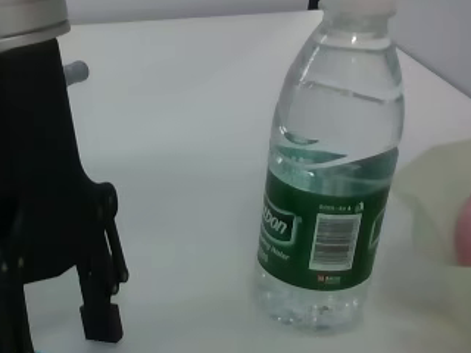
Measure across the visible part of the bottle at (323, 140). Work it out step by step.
Actual span ≈ 5.6 cm
Opposite edges: (273, 132), (398, 153)
Span in pixels = √((398 − 273)² + (153 − 132)²) = 127 px
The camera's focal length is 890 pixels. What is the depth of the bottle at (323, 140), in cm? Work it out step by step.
Distance from the camera = focal length × actual span / span in pixels = 890 × 5.6 / 127 = 39.2 cm
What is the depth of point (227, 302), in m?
0.47
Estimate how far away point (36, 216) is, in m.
0.36
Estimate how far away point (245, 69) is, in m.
0.76
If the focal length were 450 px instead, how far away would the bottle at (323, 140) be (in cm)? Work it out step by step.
Distance from the camera = focal length × actual span / span in pixels = 450 × 5.6 / 127 = 19.8 cm
